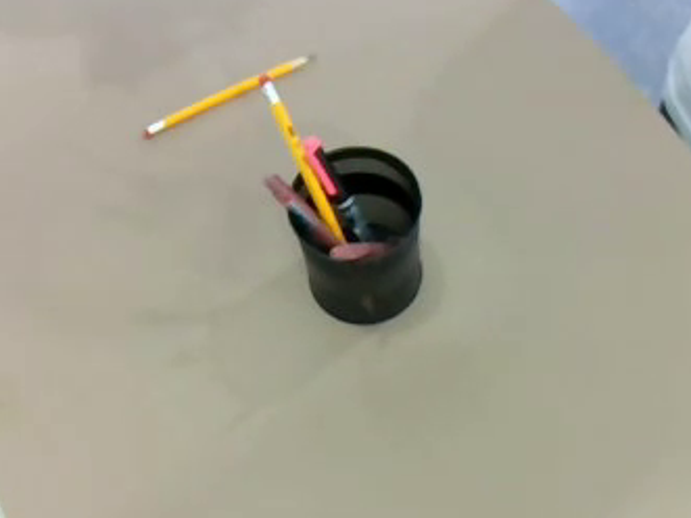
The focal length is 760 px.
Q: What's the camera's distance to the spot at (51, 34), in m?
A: 0.702 m
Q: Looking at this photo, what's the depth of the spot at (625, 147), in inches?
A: 22.8 in
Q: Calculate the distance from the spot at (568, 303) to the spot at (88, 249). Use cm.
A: 36.9 cm
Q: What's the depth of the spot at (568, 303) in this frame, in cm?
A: 52.2 cm
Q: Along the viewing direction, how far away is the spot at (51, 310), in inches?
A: 22.0 in
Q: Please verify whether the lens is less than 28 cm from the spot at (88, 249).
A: No
